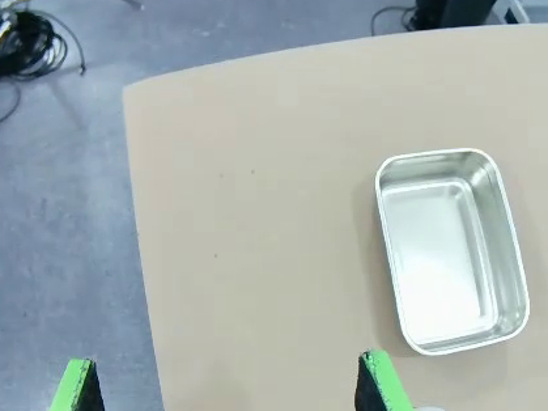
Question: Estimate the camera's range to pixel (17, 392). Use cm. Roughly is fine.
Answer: 123

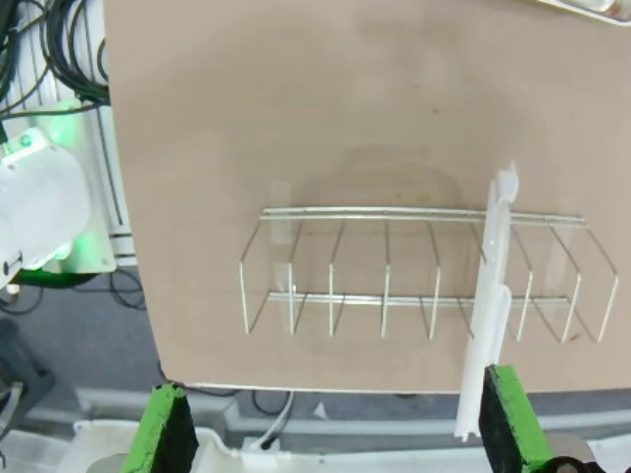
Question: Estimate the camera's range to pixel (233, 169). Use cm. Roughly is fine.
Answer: 47

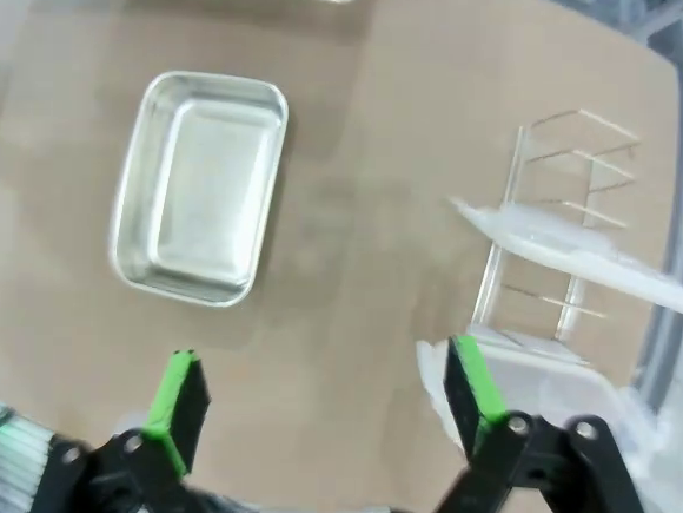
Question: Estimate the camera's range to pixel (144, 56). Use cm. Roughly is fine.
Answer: 39

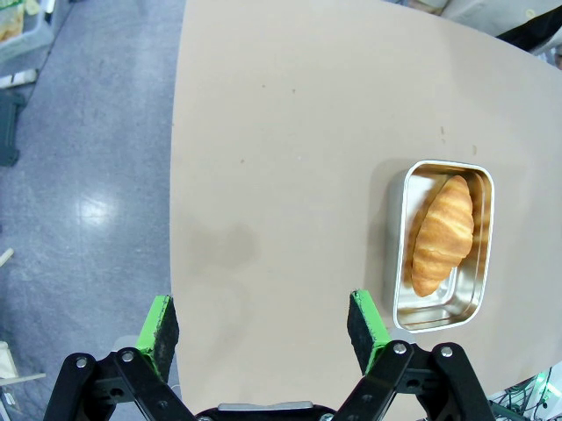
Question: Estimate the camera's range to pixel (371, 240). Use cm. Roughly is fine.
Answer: 35

